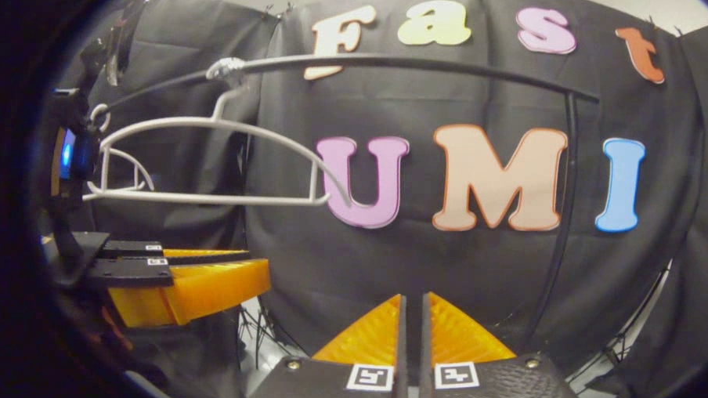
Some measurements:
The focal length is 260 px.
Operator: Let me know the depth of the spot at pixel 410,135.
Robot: Its depth is about 62.7cm.
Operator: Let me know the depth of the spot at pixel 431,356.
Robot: Its depth is about 7.4cm.
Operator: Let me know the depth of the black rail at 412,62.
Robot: Its depth is about 23.3cm.
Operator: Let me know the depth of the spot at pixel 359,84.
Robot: Its depth is about 69.6cm.
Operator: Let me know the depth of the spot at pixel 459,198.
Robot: Its depth is about 58.0cm.
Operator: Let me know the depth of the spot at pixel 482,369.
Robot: Its depth is about 5.6cm.
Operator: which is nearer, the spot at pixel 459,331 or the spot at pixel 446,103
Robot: The nearer one is the spot at pixel 459,331.
